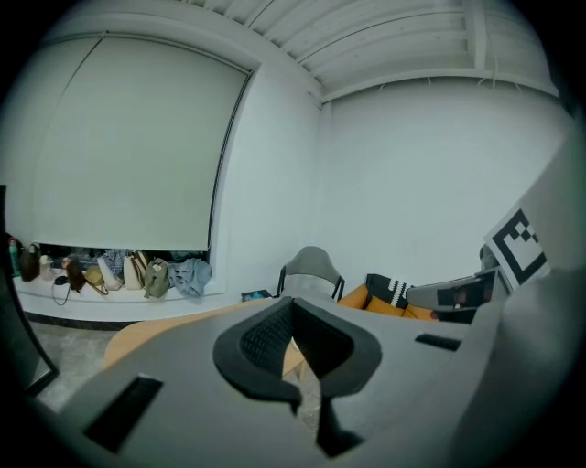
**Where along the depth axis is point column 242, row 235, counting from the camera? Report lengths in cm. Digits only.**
117.4

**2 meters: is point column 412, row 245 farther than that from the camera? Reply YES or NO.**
NO

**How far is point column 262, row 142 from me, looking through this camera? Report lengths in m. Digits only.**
1.134

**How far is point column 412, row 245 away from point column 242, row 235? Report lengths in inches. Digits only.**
58.2

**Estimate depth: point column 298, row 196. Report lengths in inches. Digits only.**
60.6

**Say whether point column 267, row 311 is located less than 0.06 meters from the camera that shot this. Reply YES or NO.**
NO

